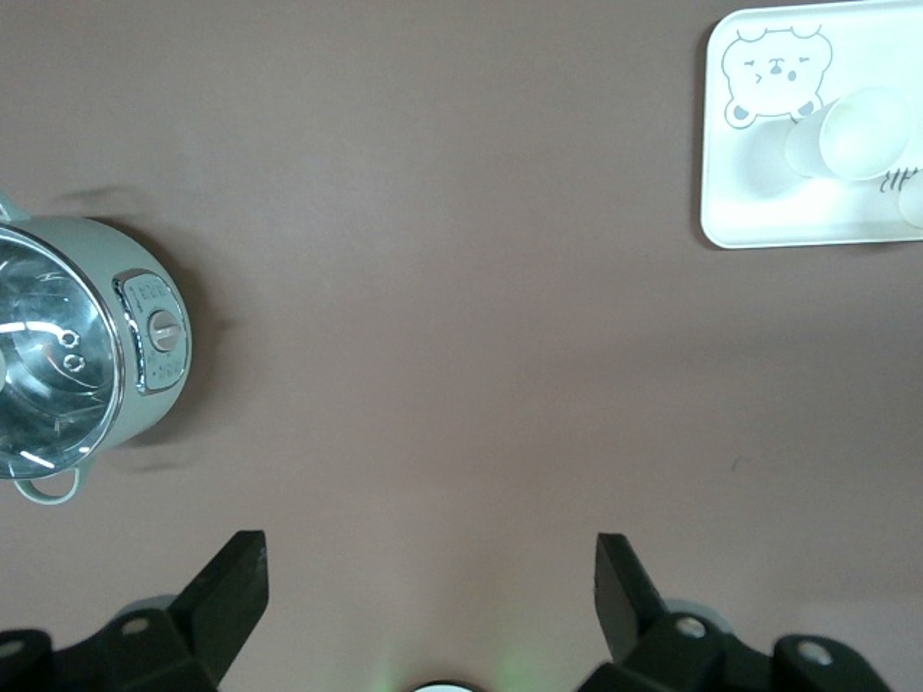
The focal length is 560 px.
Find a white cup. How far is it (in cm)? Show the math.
Location: (860, 133)
Endpoints: (833, 103), (871, 178)
Span in the image = √((871 − 833)² + (178 − 103)²) = 84 px
Real span ≈ 7.6 cm
Distance from the camera = focal length × real span ÷ span in the image = 560 × 7.6 ÷ 84 = 50.7 cm
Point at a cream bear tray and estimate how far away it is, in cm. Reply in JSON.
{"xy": [780, 61], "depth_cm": 53.6}
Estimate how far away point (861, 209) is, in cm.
56.2
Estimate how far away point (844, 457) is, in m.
0.619
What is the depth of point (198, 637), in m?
0.116
